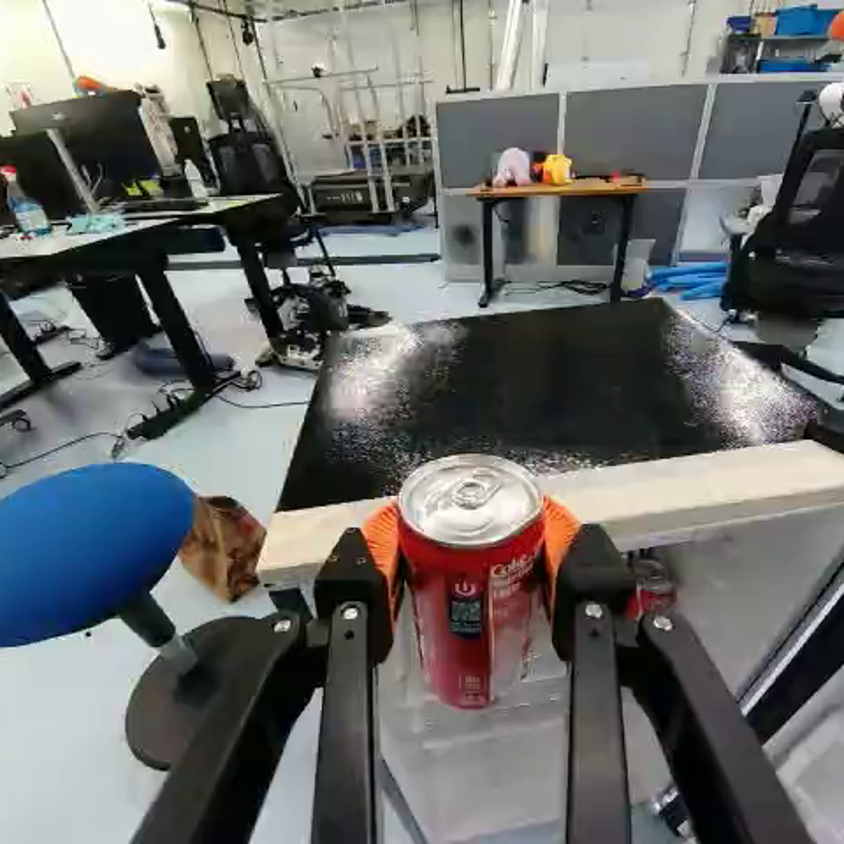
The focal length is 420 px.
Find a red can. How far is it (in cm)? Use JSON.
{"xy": [461, 619], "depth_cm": 16.3}
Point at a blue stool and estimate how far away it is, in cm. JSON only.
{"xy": [71, 554], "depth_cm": 54.2}
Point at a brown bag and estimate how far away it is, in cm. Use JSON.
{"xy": [218, 552], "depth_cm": 108.1}
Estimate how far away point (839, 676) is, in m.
0.355
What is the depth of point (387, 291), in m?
3.243
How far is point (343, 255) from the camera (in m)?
4.169
